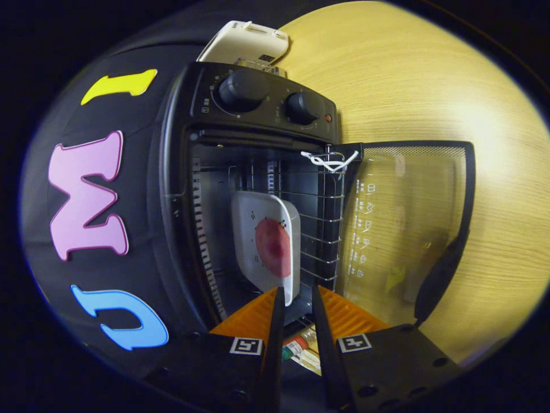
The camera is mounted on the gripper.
The distance between the lens and the spot at pixel 438,198 is 127 mm.
Between the spot at pixel 404,319 and the black toaster oven seen at 246,172, the one closer to the camera is the spot at pixel 404,319.
From the lens, the spot at pixel 382,186 is about 177 mm away.
